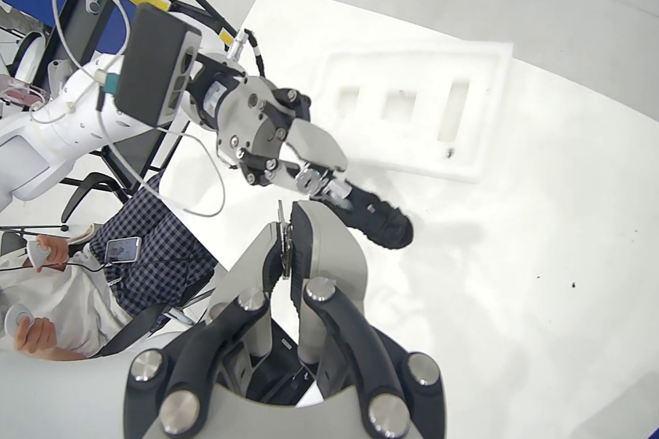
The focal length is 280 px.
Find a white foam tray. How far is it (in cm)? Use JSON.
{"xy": [382, 99], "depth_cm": 47.2}
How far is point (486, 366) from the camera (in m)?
0.39
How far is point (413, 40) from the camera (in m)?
0.46
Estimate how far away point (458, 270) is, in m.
0.42
